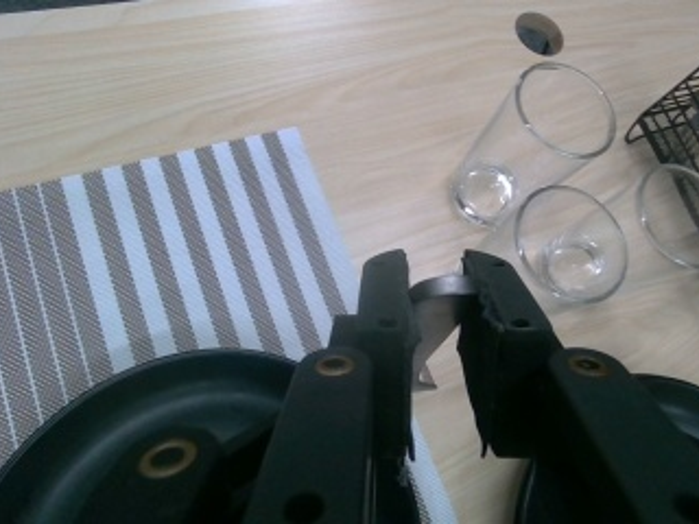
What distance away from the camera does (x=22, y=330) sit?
0.273 m

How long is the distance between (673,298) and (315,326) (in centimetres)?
28.5

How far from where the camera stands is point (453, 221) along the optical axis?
34.1 cm

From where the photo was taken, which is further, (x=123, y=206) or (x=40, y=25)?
(x=40, y=25)

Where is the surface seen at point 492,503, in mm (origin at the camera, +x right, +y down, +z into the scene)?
(88, 149, 285)

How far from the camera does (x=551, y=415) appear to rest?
0.072 m

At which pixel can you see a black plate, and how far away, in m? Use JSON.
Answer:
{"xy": [79, 435], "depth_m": 0.243}

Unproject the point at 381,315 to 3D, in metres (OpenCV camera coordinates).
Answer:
(0.006, 0.010, 0.085)

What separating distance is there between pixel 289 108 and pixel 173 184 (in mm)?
98

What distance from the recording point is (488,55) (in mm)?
399

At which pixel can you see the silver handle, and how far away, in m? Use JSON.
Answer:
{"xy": [433, 315], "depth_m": 0.108}

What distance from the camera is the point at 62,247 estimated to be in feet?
0.953

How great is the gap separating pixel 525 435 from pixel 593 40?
0.469 m

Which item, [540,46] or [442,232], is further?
[540,46]

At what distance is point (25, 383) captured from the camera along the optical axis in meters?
0.265

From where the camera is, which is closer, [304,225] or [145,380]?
[145,380]

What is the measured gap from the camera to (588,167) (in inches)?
15.02

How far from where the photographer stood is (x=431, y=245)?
0.332m

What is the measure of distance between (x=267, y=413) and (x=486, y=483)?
0.466 feet
